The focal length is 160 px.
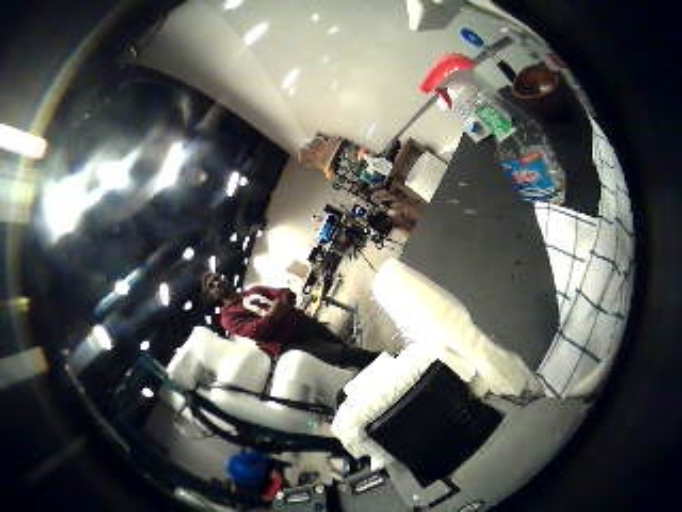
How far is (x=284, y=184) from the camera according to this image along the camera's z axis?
18.025ft

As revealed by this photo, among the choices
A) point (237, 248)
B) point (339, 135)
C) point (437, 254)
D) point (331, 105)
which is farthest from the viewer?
point (237, 248)

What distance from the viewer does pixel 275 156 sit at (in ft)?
15.499

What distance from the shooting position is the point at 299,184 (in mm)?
5417

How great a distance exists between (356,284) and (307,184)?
3984 millimetres

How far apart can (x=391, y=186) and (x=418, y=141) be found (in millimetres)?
488

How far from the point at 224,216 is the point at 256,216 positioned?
61.46 inches

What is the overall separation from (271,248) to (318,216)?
2204 millimetres

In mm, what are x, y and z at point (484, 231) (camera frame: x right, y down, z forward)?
(317, -47, 272)

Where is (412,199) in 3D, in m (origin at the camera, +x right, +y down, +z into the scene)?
(0.640, -0.466, 1.290)

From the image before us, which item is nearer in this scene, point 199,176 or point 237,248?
point 199,176

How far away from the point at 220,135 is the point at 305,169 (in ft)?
10.430

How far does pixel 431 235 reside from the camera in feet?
1.532

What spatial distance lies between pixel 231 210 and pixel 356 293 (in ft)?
13.460

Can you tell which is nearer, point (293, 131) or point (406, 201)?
point (406, 201)

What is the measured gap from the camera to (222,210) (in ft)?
12.248

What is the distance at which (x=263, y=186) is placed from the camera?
16.184ft

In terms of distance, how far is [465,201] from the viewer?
36.4 cm

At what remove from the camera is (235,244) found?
192.52 inches

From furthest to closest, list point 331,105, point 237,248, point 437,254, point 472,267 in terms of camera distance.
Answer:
point 237,248 > point 331,105 > point 437,254 > point 472,267

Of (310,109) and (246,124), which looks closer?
(310,109)

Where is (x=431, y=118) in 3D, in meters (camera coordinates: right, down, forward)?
(0.606, -0.879, 0.754)

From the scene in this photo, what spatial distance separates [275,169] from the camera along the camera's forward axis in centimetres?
513.6
